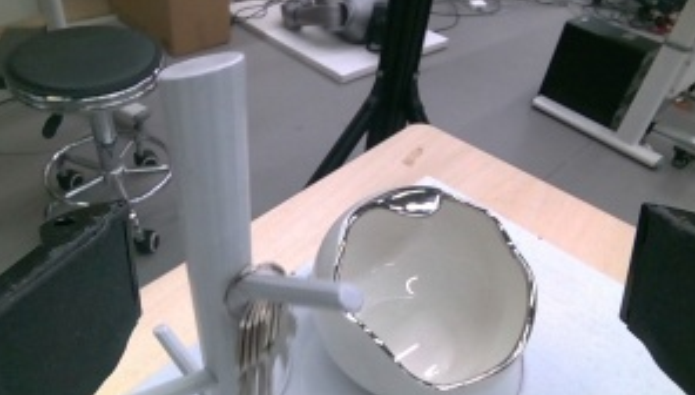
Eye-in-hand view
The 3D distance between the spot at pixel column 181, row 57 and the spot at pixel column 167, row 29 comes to 0.12 meters.
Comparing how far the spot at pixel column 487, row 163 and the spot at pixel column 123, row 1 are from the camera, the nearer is the spot at pixel column 487, row 163.
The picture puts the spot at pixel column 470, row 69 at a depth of 2.30 meters.
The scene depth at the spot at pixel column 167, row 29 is 2.01 meters.
